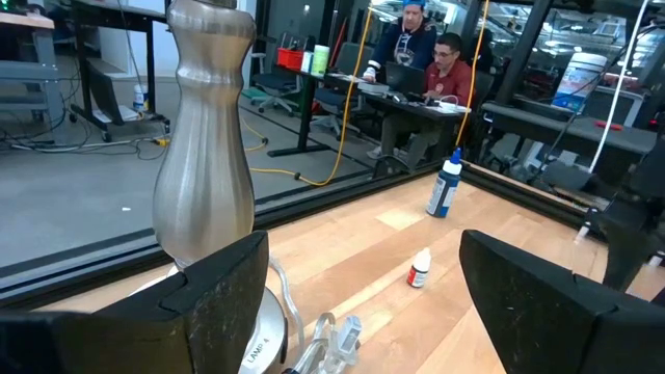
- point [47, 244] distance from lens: 1478 mm
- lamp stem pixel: [206, 135]
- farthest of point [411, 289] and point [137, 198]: Point [137, 198]
